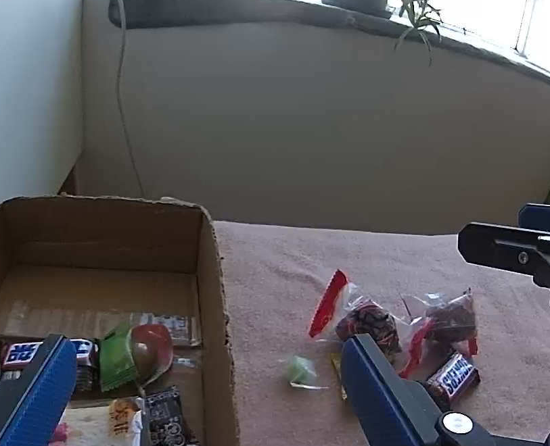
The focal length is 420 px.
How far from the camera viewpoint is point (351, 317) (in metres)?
0.280

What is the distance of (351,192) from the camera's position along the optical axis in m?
0.881

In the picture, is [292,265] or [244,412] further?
[292,265]

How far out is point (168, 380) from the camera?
236 mm

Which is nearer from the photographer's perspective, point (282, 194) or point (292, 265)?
point (292, 265)

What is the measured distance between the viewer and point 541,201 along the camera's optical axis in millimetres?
1007

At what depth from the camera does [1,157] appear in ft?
1.291

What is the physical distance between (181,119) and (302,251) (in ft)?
1.522

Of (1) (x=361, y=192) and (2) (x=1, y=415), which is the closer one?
(2) (x=1, y=415)

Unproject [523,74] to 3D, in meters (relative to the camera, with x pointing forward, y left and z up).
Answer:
(0.796, -0.588, 0.336)

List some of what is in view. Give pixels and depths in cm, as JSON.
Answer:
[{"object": "green packet", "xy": [120, 358], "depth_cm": 21.8}]

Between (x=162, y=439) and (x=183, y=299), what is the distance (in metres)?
0.119

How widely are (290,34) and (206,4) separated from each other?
15.6 centimetres

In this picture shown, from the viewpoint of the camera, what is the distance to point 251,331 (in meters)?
0.289

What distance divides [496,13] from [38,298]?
1.917 meters

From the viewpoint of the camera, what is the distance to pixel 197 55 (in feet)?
2.251

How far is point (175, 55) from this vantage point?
679 millimetres

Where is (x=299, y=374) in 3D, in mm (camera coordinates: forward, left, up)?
(250, -17, -95)
